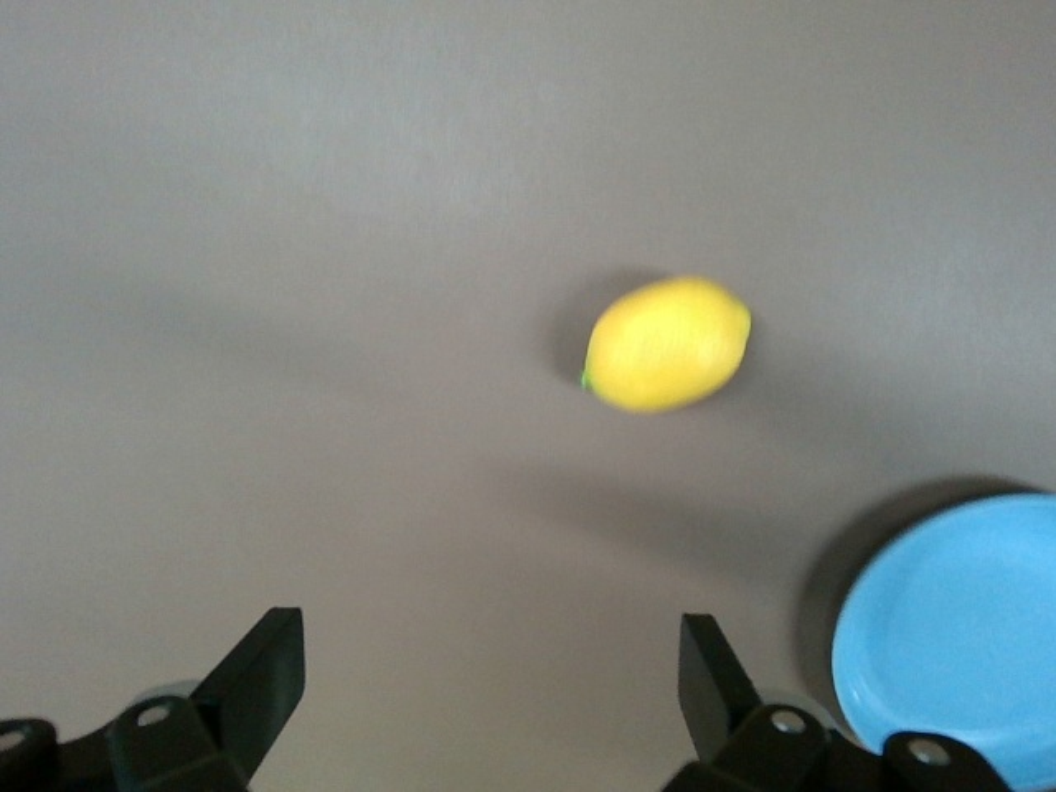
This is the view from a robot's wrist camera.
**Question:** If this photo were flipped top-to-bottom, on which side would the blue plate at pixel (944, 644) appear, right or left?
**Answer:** Right.

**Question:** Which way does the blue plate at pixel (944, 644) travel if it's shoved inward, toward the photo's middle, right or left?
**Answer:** Left.

